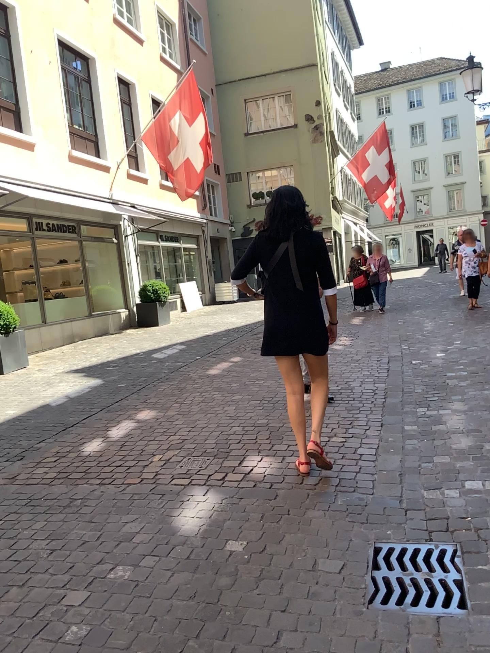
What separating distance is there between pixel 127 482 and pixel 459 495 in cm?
195

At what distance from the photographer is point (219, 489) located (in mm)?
3184

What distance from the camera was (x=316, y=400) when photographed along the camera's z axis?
3318 millimetres

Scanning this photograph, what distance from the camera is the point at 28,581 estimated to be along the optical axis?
2367 millimetres

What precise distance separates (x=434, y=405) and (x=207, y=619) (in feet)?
9.73

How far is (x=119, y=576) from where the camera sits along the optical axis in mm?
2348

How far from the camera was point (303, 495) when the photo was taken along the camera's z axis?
304 cm

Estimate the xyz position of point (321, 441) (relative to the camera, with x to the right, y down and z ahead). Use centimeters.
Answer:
(54, 83, 389)

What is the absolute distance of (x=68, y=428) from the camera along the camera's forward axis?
16.0 feet

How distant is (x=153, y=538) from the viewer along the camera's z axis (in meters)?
2.66

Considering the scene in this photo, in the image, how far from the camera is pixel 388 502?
2.89 meters

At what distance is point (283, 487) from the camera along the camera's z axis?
3156 millimetres

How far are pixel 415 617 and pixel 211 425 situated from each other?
105 inches

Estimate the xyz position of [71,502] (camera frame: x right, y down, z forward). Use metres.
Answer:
(-1.02, 1.04, 3.18)

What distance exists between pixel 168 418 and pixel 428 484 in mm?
2499

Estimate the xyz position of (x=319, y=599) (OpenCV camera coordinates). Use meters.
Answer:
(0.28, 1.06, 2.11)

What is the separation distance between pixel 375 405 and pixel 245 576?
8.68ft
